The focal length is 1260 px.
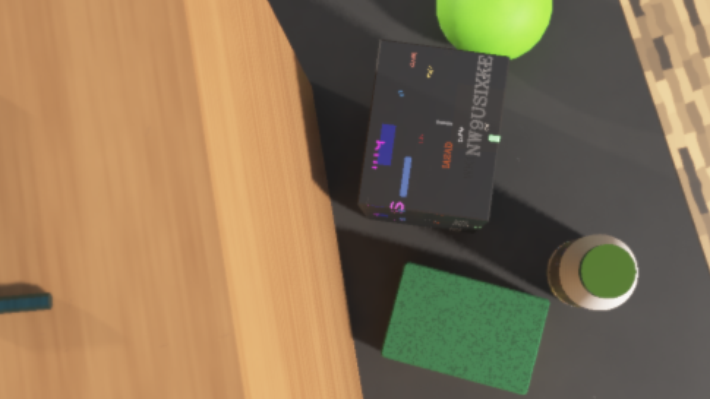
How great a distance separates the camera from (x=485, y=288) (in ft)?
2.495

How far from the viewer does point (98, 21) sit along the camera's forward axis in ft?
1.008

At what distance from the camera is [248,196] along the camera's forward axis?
1.218 feet

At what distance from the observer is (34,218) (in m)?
0.305

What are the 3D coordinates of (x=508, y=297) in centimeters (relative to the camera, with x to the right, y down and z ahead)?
(9.3, 5.9, 75.9)

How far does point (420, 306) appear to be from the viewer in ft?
2.499

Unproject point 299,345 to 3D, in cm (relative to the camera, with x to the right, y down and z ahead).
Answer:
(-2.0, 5.2, 45.0)

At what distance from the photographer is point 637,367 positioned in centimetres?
79.2

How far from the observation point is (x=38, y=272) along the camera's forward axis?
0.304 meters

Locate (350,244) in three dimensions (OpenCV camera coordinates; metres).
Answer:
(-0.003, 0.029, 0.806)

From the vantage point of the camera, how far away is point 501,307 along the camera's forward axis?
2.491 ft

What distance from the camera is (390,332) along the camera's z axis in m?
0.761
